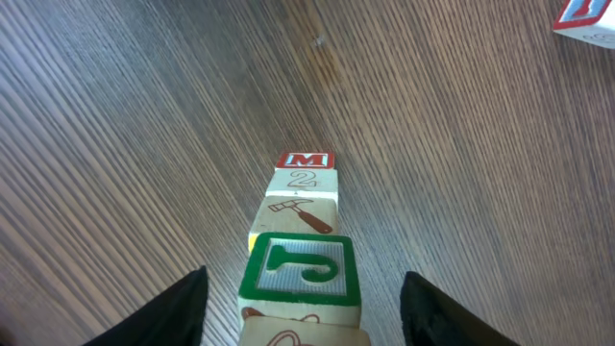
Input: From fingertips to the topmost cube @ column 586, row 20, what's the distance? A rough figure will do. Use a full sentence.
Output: From the fingertips, the distance to the topmost cube @ column 586, row 20 comes to 6 inches.
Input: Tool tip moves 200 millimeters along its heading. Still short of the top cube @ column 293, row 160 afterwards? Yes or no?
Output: No
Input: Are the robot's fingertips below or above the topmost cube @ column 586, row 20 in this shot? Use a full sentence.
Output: The robot's fingertips appear below the topmost cube @ column 586, row 20 in the shot.
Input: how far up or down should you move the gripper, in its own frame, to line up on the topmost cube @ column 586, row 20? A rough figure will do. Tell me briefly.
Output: It's 3 inches up in the gripper's frame.
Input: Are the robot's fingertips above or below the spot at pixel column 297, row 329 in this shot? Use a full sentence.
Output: The robot's fingertips appear above the spot at pixel column 297, row 329 in the shot.
